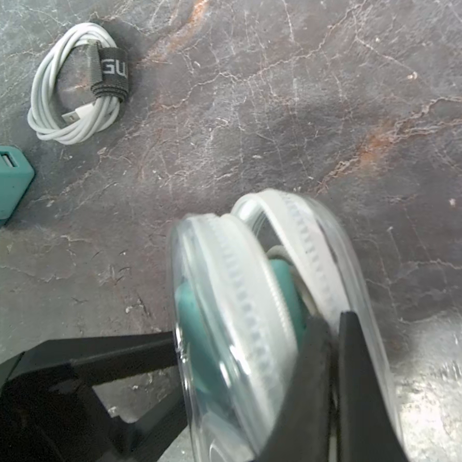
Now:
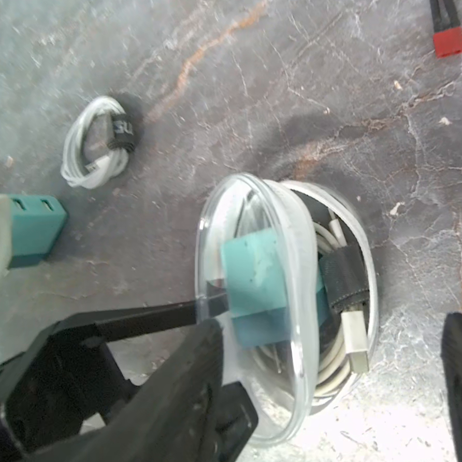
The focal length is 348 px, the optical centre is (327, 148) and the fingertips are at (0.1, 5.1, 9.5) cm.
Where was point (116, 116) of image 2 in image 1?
[105, 51]
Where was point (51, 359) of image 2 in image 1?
[9, 418]
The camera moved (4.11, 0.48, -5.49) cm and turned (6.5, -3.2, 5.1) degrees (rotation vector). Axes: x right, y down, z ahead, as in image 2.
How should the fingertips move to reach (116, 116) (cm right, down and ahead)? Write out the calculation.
In image 1: (105, 51)
Lens distortion: small
Corrected for the turn = (105, 51) rotated by (-6.5, 3.2, -5.1) degrees = (130, 113)
Shift in x = 130 - 116 = 14 px
Pixels from centre = 130 - 327 = -197 px
Depth = (focal length × move right - pixels from centre × move ahead) / shift = (348 × 4.11 - (-197) × (-5.49)) / 14 = (1430.28 - 1081.53) / 14 = 348.75 / 14 = 24.9 cm
Right of the camera ≈ -15.0 cm
Down from the camera ≈ -2.1 cm
Offset = (right, down, depth) - fingertips = (-15.0, -2.1, 24.9) - (0.1, 5.1, 9.5) = (-15.1, -7.2, 15.4) cm
Would the fingertips close on that exact spot? no
